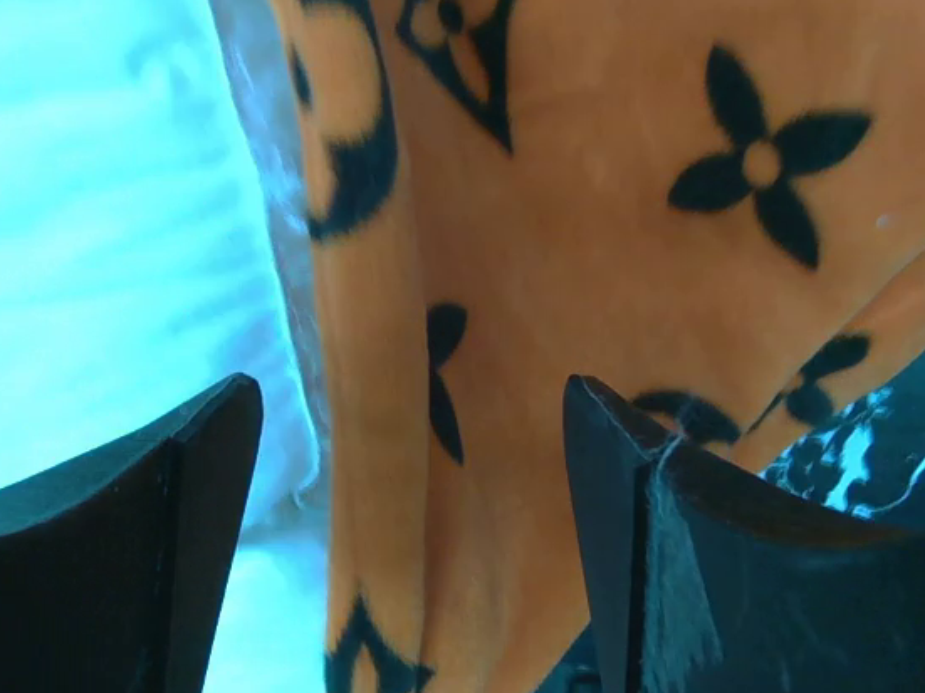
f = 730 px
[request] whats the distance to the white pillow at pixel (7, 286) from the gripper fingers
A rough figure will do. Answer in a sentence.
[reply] The straight-line distance between the gripper tips and the white pillow is 8 cm.
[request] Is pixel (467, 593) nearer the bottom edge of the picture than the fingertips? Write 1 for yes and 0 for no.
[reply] 1.
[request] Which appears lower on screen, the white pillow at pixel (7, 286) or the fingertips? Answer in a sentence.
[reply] In the picture, the fingertips appear lower than the white pillow at pixel (7, 286).
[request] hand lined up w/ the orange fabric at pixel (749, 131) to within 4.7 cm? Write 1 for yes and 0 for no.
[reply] 0
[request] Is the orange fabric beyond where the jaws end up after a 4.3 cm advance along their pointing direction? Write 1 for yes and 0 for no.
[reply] 1
